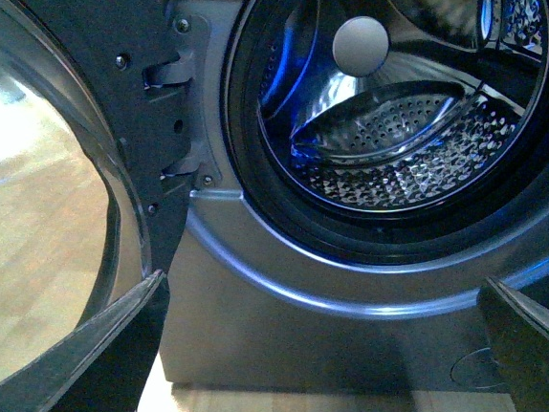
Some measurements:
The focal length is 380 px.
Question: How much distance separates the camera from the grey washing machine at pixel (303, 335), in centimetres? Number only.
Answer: 52.4

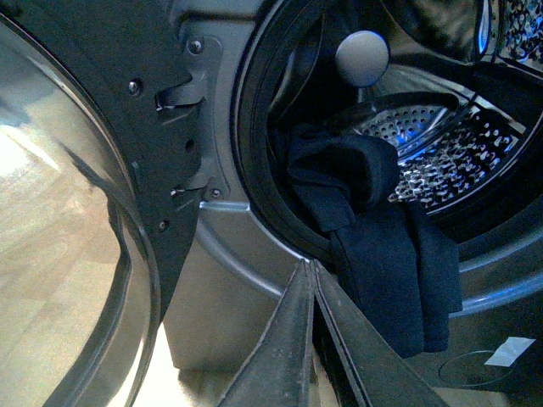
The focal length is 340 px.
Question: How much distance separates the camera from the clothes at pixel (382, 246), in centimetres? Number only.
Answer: 40.4

